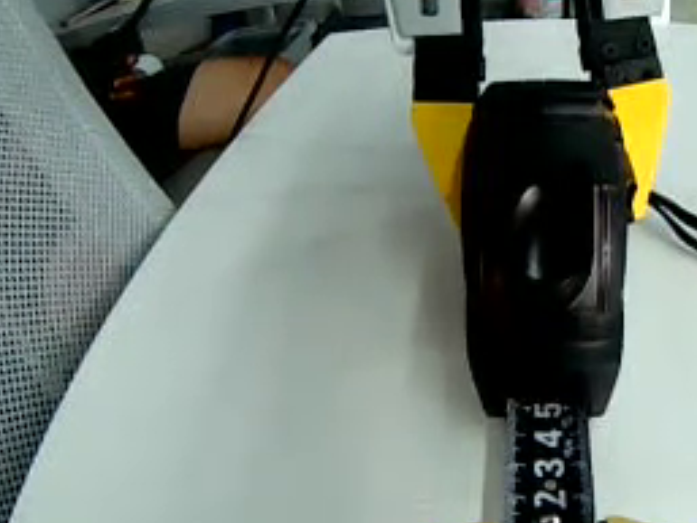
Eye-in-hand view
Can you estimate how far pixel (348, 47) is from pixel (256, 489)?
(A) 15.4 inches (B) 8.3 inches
(A) 15.4 inches
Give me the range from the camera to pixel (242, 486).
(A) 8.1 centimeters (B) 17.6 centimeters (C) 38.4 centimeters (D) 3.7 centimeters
(B) 17.6 centimeters
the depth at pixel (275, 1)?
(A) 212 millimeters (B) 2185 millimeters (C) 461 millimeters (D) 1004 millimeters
(D) 1004 millimeters
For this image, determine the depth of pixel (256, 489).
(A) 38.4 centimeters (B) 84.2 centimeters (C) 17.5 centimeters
(C) 17.5 centimeters
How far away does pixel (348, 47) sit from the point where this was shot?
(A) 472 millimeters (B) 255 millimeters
(A) 472 millimeters
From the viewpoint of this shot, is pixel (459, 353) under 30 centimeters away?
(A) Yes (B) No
(A) Yes
